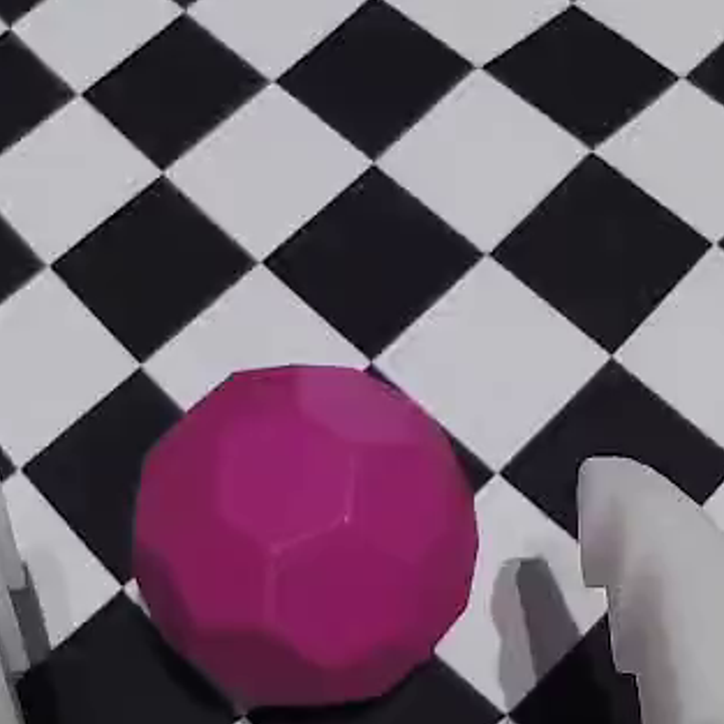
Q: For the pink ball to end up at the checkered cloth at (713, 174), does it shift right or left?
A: right
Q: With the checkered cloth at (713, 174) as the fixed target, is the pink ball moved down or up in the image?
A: up
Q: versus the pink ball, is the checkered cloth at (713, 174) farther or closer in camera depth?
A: farther
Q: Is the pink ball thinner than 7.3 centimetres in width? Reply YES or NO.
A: YES
